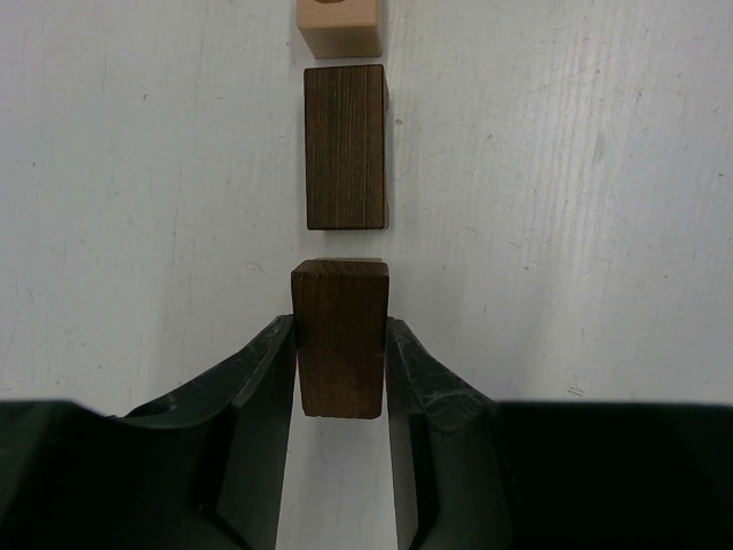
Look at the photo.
Q: how far in front of the tool tip is the dark brown block at pixel [345, 96], along the approach
No need to be exact. Say it as you would aloud.
A: seven centimetres
Q: If the gripper moves 5.7 centimetres in the direction it points, is it still short of the tan cube at pixel [337, 28], or not?
A: yes
